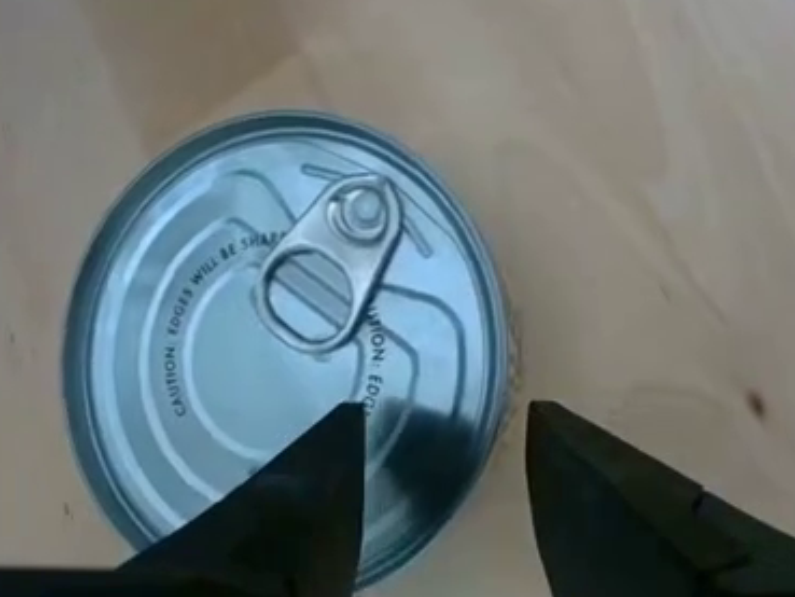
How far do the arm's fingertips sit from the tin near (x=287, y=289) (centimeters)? 3.7cm
